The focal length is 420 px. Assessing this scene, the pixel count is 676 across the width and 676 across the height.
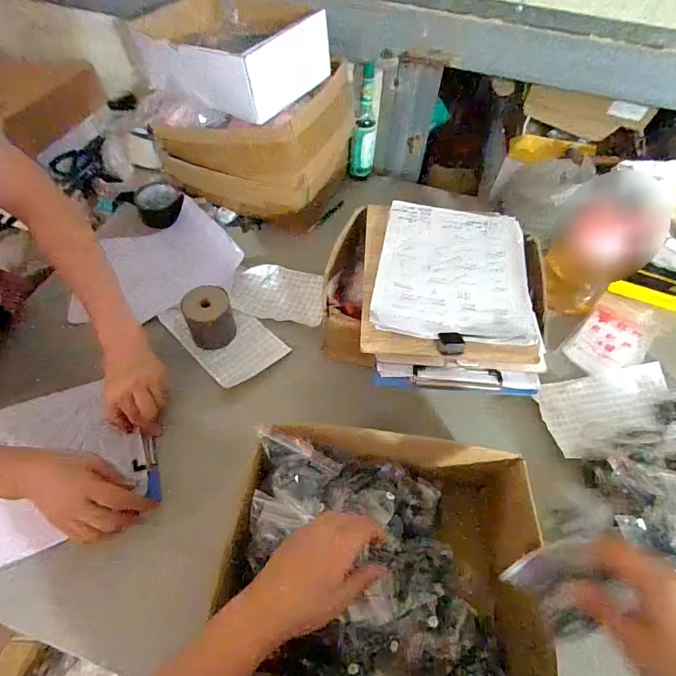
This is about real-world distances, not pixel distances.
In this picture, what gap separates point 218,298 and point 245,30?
56.1 cm

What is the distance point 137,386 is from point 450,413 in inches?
17.72

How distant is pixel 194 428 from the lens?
591 millimetres

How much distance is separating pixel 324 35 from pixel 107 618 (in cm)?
90.9

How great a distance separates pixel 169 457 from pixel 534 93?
41.29 inches

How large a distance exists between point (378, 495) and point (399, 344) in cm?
18.8

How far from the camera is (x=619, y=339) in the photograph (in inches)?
28.90

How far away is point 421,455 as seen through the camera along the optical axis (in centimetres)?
52.9

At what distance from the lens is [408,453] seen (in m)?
0.528

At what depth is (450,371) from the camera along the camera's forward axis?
21.75 inches

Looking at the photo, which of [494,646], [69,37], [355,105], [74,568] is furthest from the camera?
[69,37]

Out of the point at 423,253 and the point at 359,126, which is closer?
the point at 423,253

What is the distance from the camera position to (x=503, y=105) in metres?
1.014

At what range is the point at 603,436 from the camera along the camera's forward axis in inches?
24.42

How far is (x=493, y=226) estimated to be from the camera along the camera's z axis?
27.86 inches

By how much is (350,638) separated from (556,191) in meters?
0.844

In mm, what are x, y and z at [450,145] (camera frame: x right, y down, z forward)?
(316, -541, 1178)

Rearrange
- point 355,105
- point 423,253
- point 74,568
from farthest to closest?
point 355,105
point 423,253
point 74,568

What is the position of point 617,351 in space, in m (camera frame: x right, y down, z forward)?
(0.480, 0.023, 0.722)

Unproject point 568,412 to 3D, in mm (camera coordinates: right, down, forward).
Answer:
(362, 117, 657)

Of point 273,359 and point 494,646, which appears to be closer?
point 494,646

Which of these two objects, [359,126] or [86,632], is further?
[359,126]

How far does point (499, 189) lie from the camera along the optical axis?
968mm
